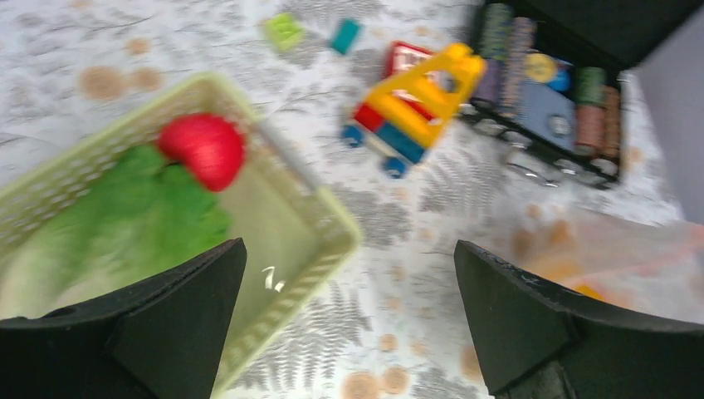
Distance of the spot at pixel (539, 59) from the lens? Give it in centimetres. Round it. 55 centimetres
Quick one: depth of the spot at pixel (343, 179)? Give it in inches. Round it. 17 inches
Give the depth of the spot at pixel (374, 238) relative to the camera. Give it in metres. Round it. 0.42 metres
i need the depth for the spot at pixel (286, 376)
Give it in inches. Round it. 14 inches
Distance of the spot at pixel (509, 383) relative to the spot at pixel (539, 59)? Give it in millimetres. 579 millimetres
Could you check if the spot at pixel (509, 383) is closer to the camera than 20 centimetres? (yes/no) yes
